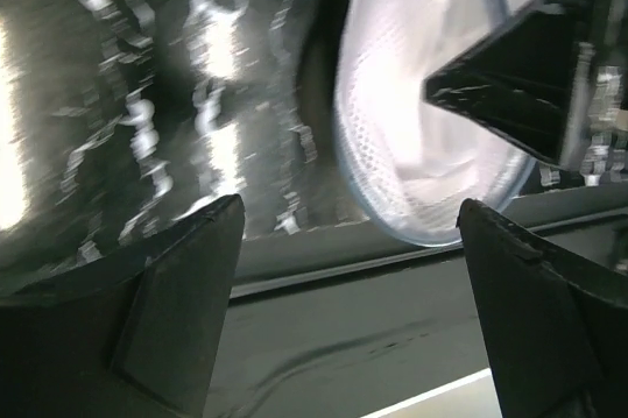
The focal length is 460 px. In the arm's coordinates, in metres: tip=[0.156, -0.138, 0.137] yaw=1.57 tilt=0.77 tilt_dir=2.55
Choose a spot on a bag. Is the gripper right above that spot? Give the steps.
Bag: at (416, 119)
Going straight down, the gripper lands at: (247, 128)
Gap right in the picture ≈ 0.095 m
Gap up in the picture ≈ 0.003 m
Picture right, in the arm's axes = (cos(yaw), sin(yaw)) = (cos(1.57), sin(1.57)) = (0.001, 1.000)
Picture up, in the arm's axes = (-sin(yaw), cos(yaw)) = (-1.000, 0.001)
Move = gap right × picture right + gap up × picture up = 0.095 × (0.001, 1.000) + 0.003 × (-1.000, 0.001) = (-0.003, 0.095) m
New position = tip + move = (0.156, -0.138) + (-0.003, 0.095) = (0.153, -0.043) m
Length of the move = √((-0.003)² + 0.095²) = 0.095 m
Lined up (within 0.02 m)? 0.095 ≥ 0.02, so no
